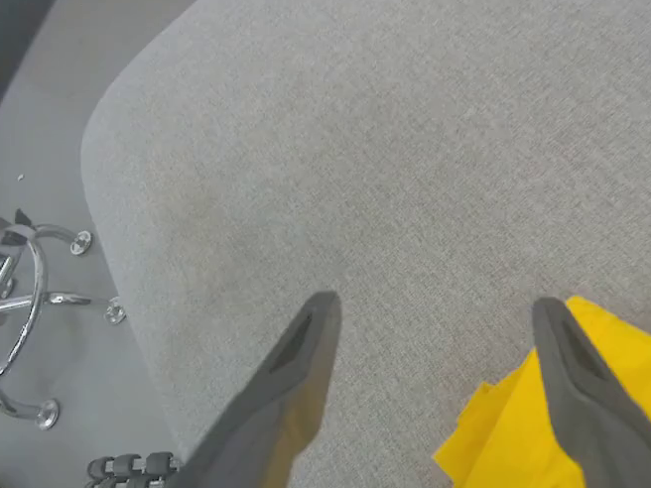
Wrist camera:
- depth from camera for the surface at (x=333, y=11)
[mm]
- 344 mm
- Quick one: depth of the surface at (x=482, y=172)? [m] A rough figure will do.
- 0.24 m
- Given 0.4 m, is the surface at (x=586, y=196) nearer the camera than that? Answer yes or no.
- Yes
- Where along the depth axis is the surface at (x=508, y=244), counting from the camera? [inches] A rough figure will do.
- 8 in
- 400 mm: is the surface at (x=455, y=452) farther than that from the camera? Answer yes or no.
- No
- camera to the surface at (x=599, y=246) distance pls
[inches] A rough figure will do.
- 8 in
